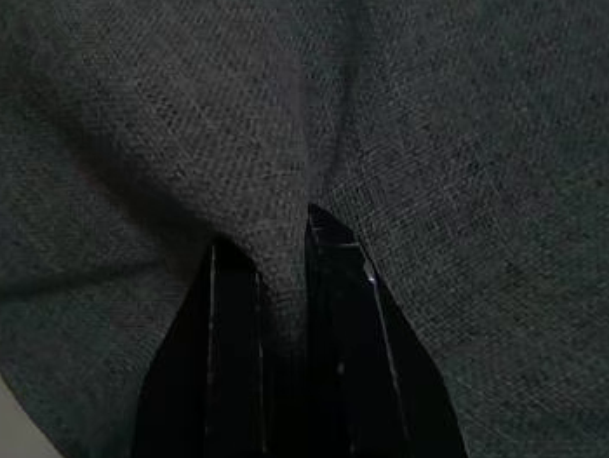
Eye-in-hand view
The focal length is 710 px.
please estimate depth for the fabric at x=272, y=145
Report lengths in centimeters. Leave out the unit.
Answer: 9.0
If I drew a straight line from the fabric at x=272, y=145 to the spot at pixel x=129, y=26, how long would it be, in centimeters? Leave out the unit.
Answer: 2.7
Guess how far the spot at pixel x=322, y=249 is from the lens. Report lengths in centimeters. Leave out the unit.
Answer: 8.7
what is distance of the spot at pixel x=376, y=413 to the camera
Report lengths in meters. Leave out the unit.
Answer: 0.072
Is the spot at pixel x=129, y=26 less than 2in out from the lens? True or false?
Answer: False.
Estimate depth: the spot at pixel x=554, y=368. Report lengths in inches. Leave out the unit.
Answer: 4.0
